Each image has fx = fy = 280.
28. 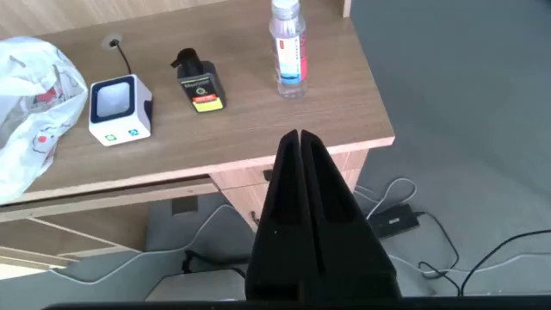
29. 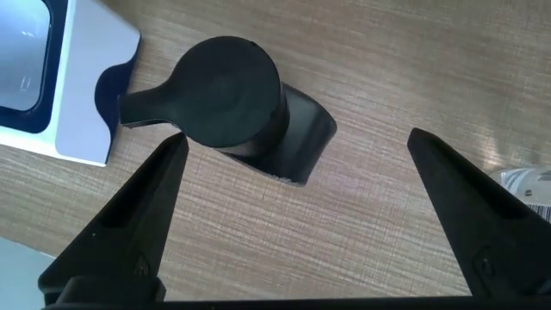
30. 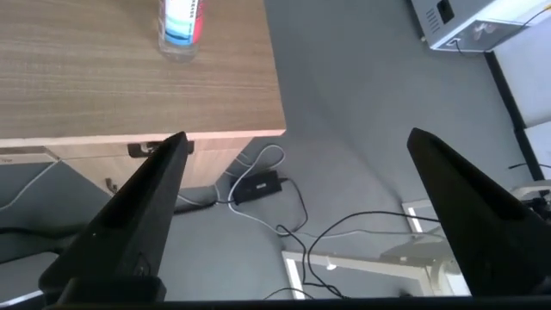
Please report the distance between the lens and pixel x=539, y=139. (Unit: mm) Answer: It's roughly 1839 mm from the lens.
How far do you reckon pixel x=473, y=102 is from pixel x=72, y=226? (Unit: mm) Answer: Roughly 2359 mm.
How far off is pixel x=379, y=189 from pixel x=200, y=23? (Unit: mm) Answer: About 1328 mm apart.
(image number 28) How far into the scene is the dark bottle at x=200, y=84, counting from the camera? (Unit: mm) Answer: Roughly 488 mm.
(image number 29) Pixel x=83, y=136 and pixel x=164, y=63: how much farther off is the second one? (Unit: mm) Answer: 35 mm, approximately.
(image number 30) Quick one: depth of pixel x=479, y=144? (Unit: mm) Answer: Approximately 1823 mm.
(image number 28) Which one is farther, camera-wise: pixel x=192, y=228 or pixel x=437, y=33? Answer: I think pixel x=437, y=33.
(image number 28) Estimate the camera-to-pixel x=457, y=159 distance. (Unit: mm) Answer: Somewhere near 1254 mm.
